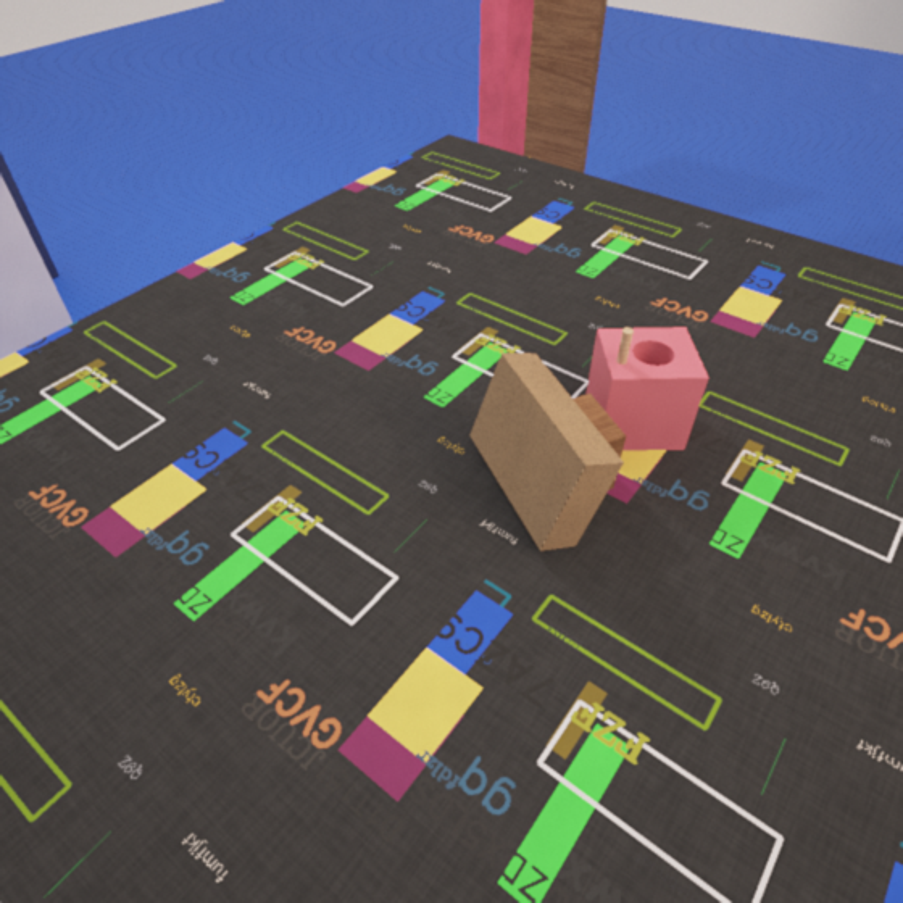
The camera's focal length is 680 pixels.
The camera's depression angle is 45 degrees.
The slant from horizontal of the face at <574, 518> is 90 degrees.
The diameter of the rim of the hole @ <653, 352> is 3.3 centimetres.
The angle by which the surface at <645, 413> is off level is 90 degrees.
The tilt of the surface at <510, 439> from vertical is 18 degrees.
